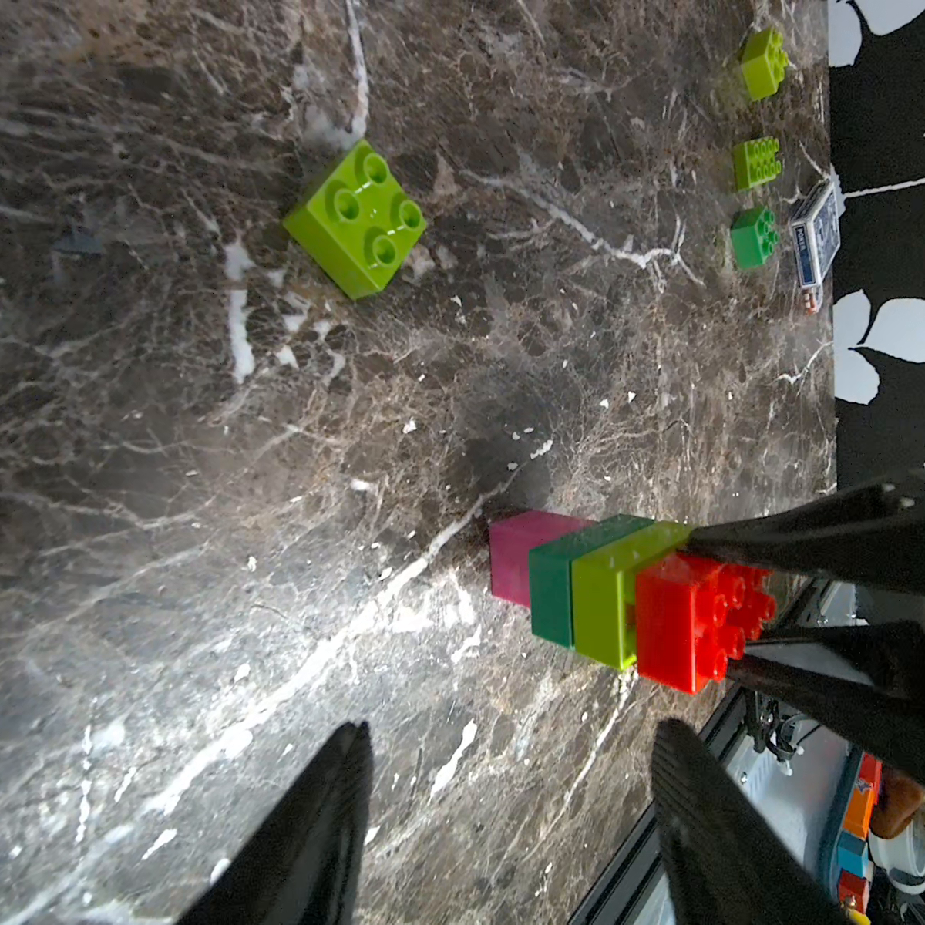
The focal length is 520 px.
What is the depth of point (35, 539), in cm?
12.5
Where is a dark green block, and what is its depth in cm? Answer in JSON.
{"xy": [753, 236], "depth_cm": 39.8}
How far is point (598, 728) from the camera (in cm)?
30.2
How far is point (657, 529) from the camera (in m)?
0.202
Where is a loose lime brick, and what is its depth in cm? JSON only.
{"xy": [354, 216], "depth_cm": 15.6}
